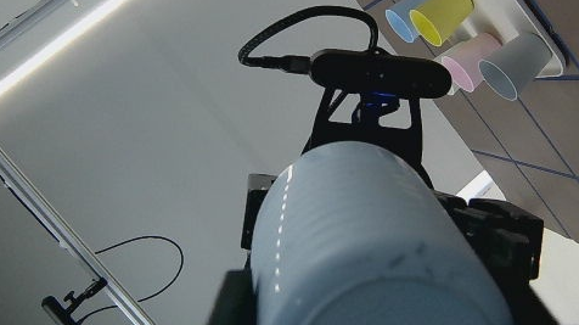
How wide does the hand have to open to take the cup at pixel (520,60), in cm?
6.4
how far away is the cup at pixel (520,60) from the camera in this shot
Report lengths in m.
0.805
